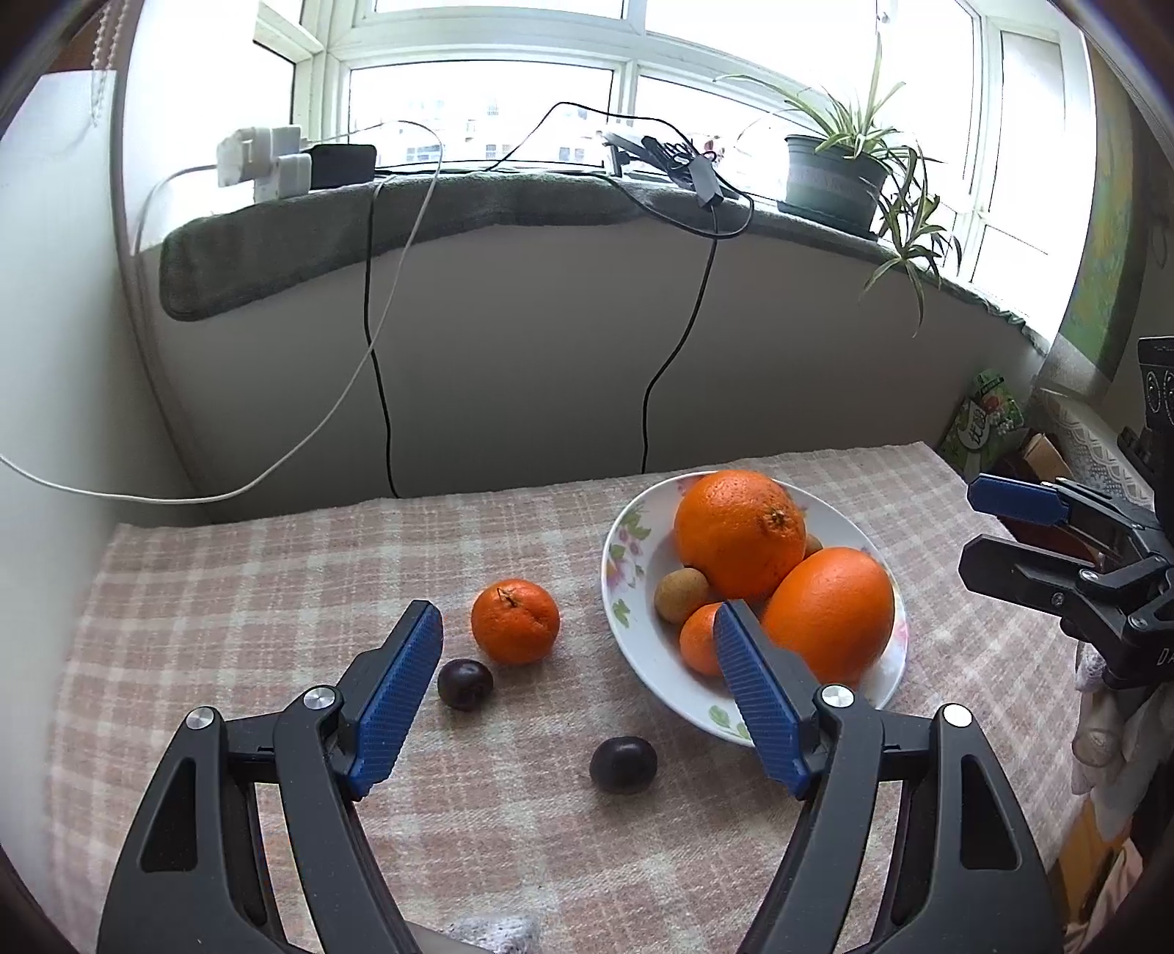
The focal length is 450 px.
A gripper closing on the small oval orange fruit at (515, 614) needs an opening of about 41 mm.
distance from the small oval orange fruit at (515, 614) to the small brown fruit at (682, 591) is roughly 80 mm
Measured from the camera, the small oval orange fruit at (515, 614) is 195 mm away.
